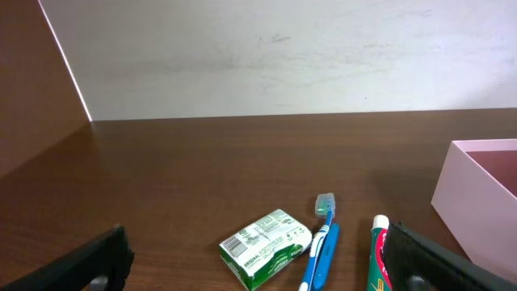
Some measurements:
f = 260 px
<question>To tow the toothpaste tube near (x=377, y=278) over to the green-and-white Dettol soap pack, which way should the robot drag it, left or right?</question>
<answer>Left.</answer>
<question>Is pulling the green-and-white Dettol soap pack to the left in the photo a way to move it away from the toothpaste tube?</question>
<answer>Yes.</answer>
